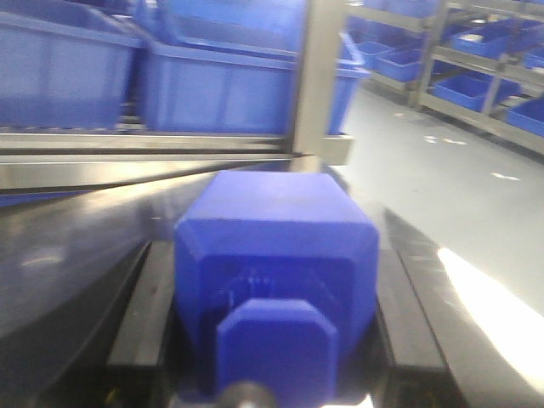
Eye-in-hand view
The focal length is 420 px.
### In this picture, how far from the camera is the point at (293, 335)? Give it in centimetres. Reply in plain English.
From where the picture was taken, the point at (293, 335) is about 8 centimetres away.

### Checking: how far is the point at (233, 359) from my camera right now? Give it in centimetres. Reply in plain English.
From the lens, the point at (233, 359) is about 8 centimetres away.

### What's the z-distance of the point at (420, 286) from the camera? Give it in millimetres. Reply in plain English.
The point at (420, 286) has a depth from the camera of 98 millimetres.

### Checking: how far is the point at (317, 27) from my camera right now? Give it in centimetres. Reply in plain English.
The distance from the camera to the point at (317, 27) is 72 centimetres.

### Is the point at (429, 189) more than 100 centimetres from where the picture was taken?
Yes

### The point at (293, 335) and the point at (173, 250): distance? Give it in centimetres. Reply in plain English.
Between the point at (293, 335) and the point at (173, 250), the distance is 4 centimetres.

